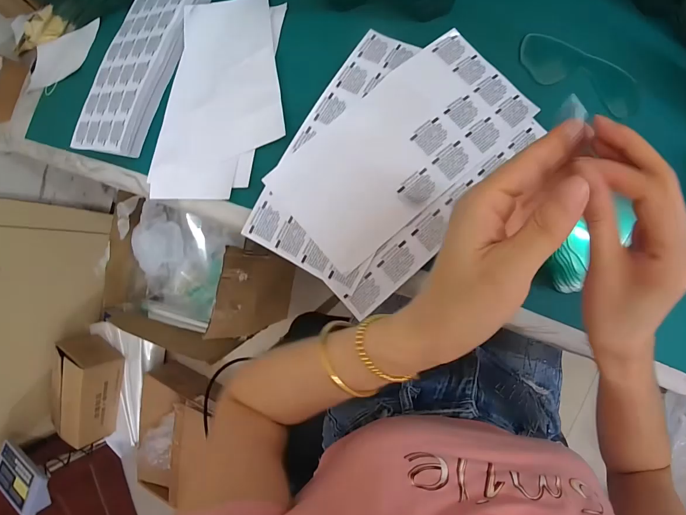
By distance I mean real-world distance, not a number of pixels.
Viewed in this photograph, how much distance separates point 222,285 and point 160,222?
0.257 meters

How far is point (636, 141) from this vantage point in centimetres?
13.1

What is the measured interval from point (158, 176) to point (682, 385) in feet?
2.280

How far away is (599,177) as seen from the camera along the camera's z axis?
13.7 centimetres

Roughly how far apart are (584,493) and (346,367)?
0.613 ft

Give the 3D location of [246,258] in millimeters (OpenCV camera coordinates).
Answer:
(-205, 0, 745)

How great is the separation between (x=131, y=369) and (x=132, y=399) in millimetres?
115

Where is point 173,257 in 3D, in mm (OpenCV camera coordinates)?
(-424, -6, 833)

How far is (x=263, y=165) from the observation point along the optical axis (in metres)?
0.371

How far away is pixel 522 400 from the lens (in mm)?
391

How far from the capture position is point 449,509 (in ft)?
0.507

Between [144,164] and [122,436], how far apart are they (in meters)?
1.297

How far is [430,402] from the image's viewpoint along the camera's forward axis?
35.4 centimetres

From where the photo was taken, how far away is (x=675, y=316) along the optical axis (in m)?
0.272

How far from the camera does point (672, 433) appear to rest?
2.146ft

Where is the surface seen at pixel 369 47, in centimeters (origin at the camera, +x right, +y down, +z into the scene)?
(2.2, -22.2, 33.4)

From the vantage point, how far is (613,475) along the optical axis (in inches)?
8.91
